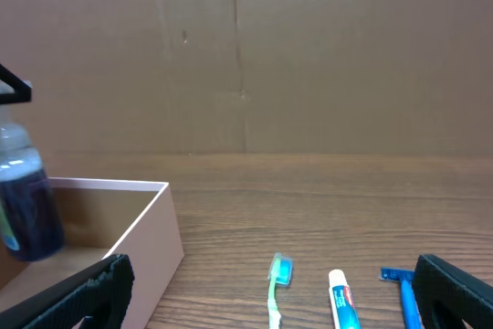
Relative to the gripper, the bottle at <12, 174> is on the left.
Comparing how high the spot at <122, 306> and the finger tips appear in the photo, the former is lower.
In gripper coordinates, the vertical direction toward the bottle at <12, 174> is down.
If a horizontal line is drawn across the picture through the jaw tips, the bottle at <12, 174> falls above it.
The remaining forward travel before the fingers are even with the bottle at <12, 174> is 16.3 centimeters.
